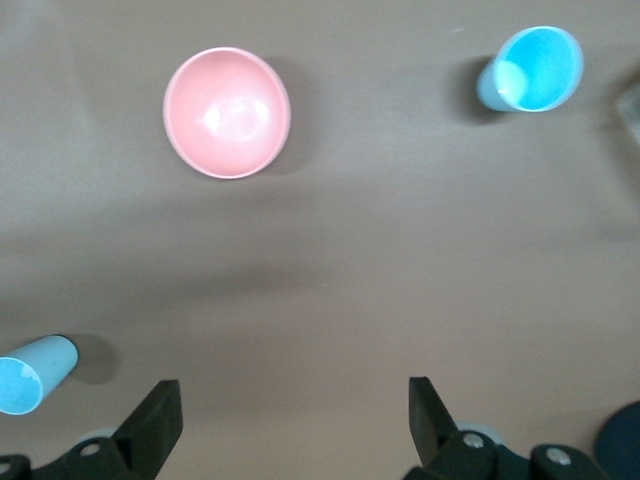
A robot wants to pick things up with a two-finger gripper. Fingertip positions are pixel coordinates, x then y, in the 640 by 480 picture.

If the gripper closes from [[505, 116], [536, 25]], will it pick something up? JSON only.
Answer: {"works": true}

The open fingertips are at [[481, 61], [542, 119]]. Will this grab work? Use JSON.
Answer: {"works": true}

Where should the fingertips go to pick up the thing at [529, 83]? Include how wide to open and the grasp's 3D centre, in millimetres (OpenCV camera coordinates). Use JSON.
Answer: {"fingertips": [[512, 30], [541, 116]], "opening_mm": 90, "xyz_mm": [209, -171, 391]}

